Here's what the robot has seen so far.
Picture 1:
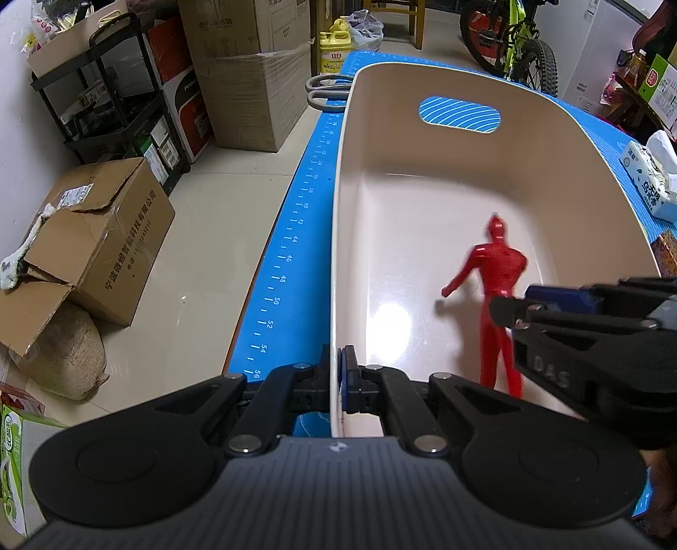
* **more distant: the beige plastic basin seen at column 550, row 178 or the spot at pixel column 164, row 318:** the spot at pixel column 164, row 318
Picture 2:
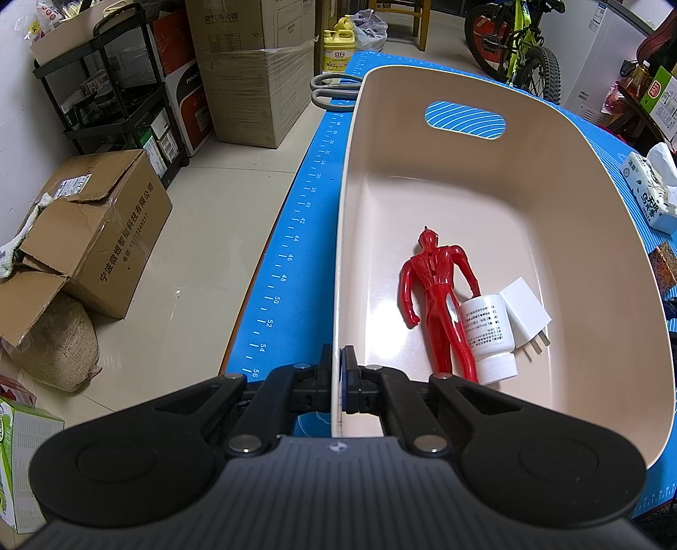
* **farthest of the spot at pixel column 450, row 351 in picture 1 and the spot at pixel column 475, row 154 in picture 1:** the spot at pixel column 475, row 154 in picture 1
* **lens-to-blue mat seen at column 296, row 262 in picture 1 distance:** 26.3 cm
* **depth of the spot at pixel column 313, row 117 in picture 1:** 109.9 cm
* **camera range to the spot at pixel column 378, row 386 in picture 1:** 10.0 cm
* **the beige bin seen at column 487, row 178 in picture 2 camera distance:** 29.6 cm
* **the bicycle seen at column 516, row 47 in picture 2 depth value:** 79.0 cm
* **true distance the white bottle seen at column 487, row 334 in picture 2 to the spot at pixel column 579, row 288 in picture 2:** 10.6 cm
